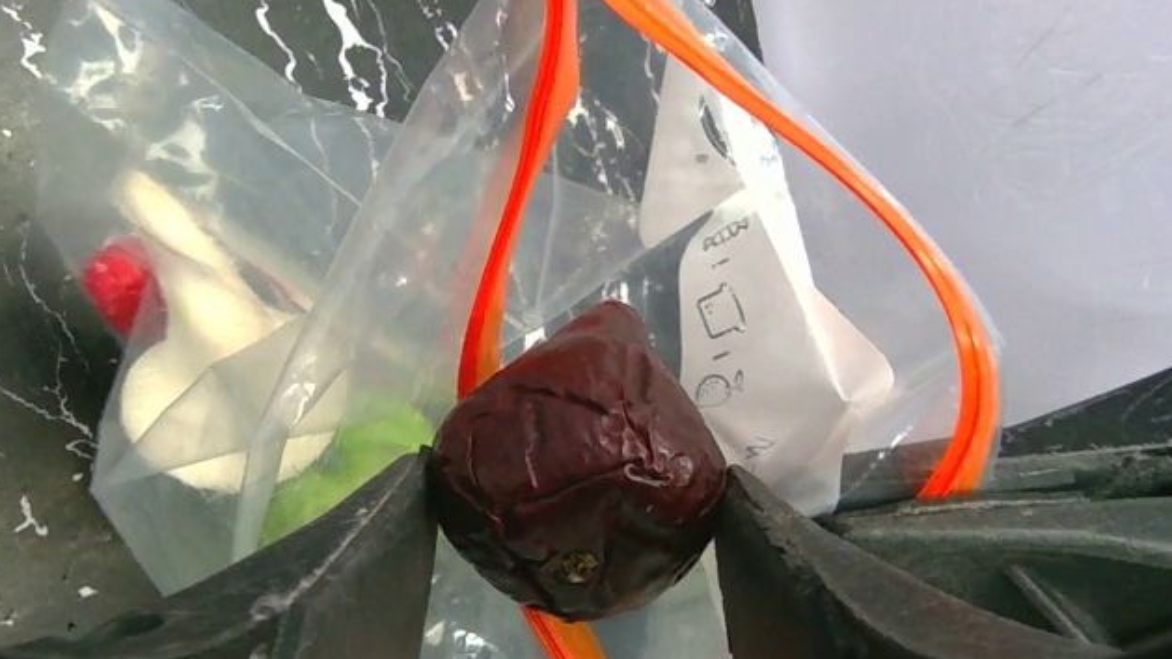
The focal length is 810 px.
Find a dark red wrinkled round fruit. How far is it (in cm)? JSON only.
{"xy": [574, 460], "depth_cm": 12.5}
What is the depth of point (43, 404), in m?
0.281
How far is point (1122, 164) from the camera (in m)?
0.567
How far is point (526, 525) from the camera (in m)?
0.127
